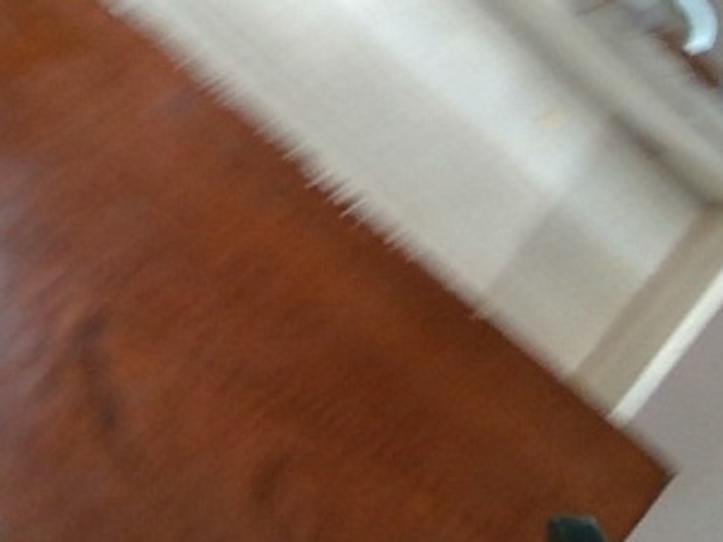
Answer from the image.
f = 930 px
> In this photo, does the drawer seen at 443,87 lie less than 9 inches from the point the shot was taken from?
Nope
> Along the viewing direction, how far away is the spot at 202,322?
About 13.6 inches
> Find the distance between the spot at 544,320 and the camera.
About 20.2 inches
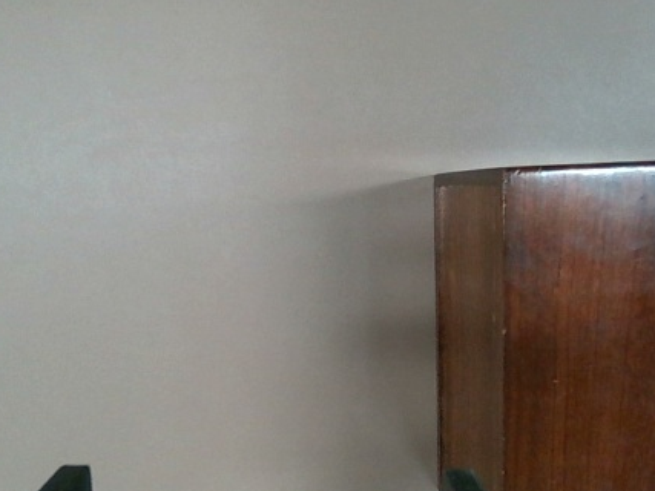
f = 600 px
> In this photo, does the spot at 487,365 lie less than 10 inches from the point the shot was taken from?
Nope
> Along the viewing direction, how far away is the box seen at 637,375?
About 16.7 inches
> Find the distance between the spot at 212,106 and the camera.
About 23.8 inches
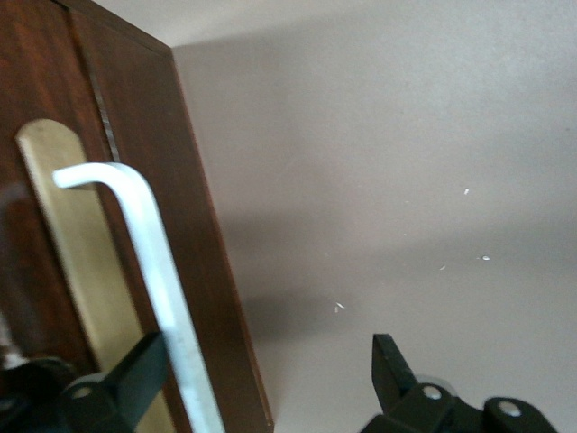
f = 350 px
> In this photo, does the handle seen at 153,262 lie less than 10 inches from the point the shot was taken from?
Yep
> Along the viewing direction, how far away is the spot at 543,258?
About 10.4 inches
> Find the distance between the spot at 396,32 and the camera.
About 9.8 inches
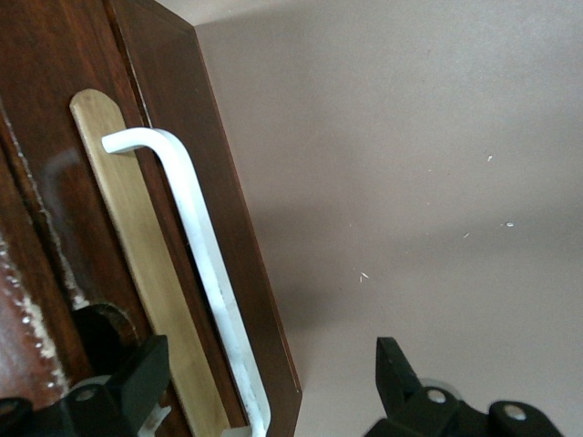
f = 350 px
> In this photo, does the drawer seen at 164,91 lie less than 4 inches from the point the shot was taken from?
Nope
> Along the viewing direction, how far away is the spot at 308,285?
About 12.6 inches
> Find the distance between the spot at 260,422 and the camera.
About 6.6 inches
